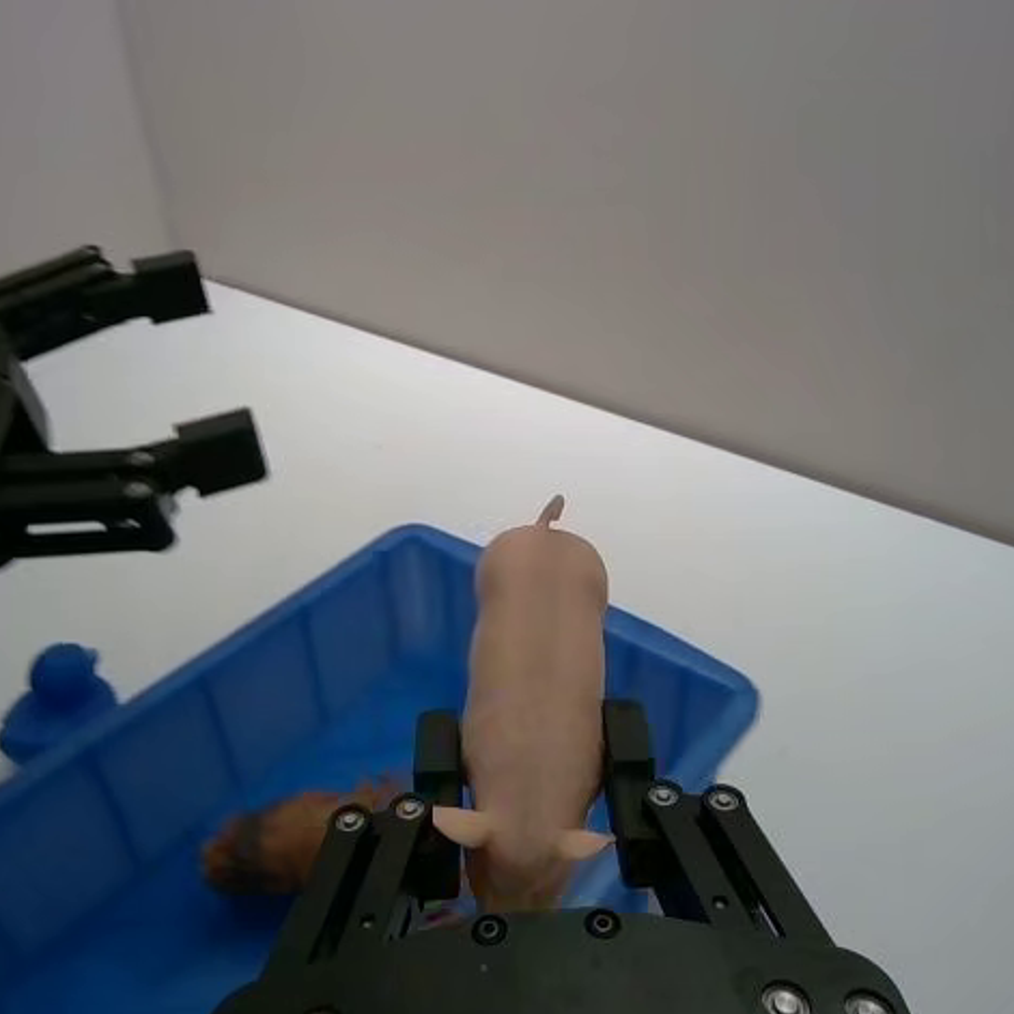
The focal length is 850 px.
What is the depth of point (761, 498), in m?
0.525
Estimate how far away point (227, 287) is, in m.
0.842
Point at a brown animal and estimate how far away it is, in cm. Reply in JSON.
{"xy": [263, 851], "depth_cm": 29.1}
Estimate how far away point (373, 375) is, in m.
0.681
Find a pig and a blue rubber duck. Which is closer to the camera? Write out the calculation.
Pig: pixel (537, 666), depth ~ 16.6 cm
Blue rubber duck: pixel (67, 694), depth ~ 35.9 cm
Depths: 16.6 < 35.9
Answer: pig
